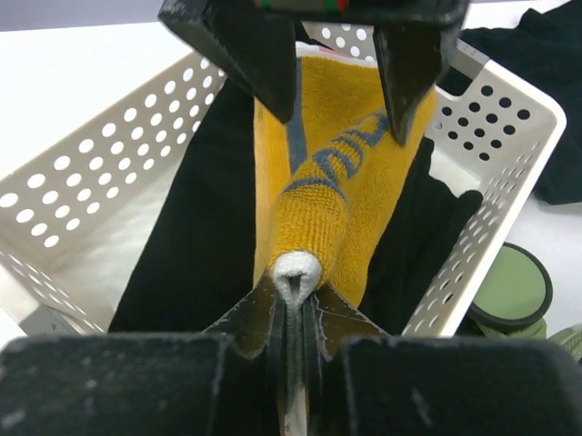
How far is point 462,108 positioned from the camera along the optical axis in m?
0.291

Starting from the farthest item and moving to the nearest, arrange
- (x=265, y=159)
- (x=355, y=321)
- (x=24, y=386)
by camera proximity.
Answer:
(x=265, y=159) > (x=355, y=321) > (x=24, y=386)

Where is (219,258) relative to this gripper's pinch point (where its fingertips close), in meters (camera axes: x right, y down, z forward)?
(-0.043, 0.006, 0.078)

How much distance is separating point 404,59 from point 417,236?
0.167m

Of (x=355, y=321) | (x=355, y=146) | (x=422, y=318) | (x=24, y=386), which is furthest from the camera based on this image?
(x=422, y=318)

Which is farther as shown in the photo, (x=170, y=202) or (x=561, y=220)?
(x=561, y=220)

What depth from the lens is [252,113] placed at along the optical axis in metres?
0.266

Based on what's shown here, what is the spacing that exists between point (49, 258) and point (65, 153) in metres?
0.074

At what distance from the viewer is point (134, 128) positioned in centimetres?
23.2

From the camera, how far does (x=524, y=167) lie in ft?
0.794

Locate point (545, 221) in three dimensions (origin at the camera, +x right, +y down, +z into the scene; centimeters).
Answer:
(20.8, 0.3, 31.5)

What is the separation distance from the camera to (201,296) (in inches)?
8.55

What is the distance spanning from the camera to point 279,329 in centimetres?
8.0

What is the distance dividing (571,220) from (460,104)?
0.141 metres

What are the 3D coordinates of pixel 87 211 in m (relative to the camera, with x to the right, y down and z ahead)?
(-0.124, -0.004, 0.241)

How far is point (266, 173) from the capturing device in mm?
237

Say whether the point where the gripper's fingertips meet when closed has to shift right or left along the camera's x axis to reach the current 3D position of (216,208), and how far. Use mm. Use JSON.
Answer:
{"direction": "left", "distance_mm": 47}

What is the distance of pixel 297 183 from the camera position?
0.419ft

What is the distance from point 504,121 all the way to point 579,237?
0.124 meters

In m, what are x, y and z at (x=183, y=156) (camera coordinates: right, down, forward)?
(-0.071, -0.041, 0.263)

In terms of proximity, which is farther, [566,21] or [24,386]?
[566,21]

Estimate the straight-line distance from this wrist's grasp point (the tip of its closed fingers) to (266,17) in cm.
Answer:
10.2

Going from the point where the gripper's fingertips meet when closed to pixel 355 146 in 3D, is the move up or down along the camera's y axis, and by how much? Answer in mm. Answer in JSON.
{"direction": "up", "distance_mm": 47}

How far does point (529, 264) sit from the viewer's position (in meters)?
0.230

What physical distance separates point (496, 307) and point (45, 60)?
37.5cm

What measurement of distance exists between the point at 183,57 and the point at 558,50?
13.80 inches

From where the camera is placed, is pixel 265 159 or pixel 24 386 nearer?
pixel 24 386
